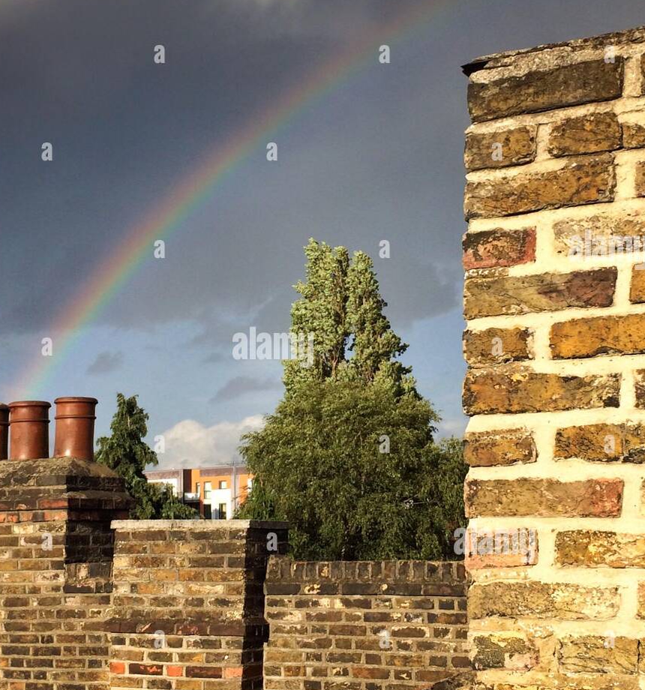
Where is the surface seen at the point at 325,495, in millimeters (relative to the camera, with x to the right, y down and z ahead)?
(81, 4718, 30776)

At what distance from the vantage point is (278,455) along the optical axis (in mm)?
31761

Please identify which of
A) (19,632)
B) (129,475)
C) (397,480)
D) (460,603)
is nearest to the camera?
(460,603)

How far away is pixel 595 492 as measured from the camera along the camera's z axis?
2.35 metres

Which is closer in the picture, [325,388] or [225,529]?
[225,529]

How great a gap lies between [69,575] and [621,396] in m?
5.27

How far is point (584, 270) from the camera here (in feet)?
7.97

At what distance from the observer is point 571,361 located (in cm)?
241

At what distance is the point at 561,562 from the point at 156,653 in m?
4.20

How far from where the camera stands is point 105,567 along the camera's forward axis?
6738 millimetres

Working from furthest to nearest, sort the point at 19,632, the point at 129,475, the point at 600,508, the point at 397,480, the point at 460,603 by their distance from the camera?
the point at 129,475 → the point at 397,480 → the point at 19,632 → the point at 460,603 → the point at 600,508

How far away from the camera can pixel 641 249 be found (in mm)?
2383

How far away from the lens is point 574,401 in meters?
2.40

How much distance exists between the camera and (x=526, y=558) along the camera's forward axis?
2383mm

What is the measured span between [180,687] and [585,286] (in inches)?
173

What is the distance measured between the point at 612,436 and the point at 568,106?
84cm

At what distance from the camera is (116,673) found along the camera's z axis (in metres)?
6.08

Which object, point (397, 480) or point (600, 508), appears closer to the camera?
point (600, 508)

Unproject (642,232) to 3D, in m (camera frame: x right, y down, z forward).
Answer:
(0.76, -0.27, 2.40)

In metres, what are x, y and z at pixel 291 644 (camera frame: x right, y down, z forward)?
(-0.19, 1.82, 5.92)

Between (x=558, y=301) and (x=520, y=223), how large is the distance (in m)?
0.23

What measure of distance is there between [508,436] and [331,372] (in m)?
34.3

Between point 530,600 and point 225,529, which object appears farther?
point 225,529
